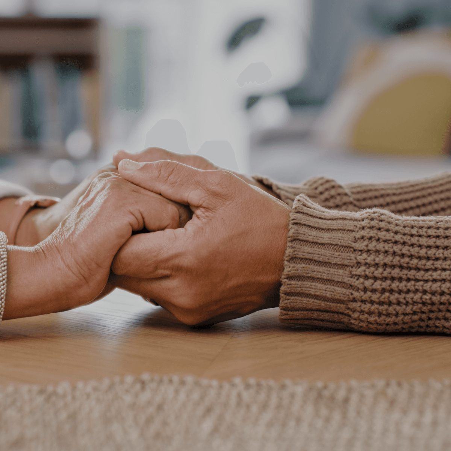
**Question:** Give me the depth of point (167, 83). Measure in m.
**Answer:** About 3.190 metres.

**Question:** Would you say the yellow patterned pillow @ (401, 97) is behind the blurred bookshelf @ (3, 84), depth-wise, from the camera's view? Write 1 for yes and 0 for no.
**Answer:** 0

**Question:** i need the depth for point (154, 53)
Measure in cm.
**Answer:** Roughly 314.4 centimetres from the viewpoint.

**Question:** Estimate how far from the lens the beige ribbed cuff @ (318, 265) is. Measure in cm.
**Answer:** That's 63.8 centimetres.

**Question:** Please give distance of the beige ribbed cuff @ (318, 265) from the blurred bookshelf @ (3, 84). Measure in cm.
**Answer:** They're about 195.5 centimetres apart.

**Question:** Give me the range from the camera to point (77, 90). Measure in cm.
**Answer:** Roughly 249.0 centimetres.

